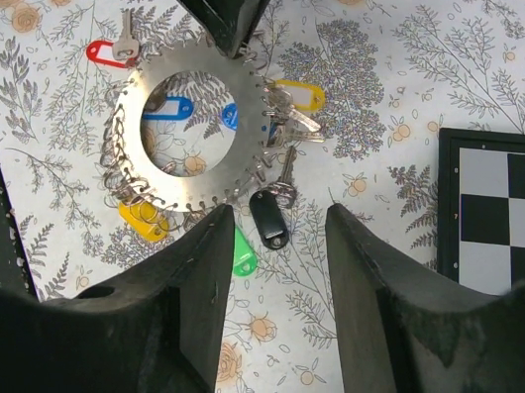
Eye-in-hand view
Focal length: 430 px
Operator: Compared with the spot now at the image centre, does the yellow tag at x=150, y=224 slip out of the picture earlier or later when the camera turns left?
A. earlier
B. later
Robot: B.
Operator: If the photo were rotated 360 degrees, which side would the yellow tag at x=150, y=224 end up on, right or left?
A. right
B. left
Robot: B.
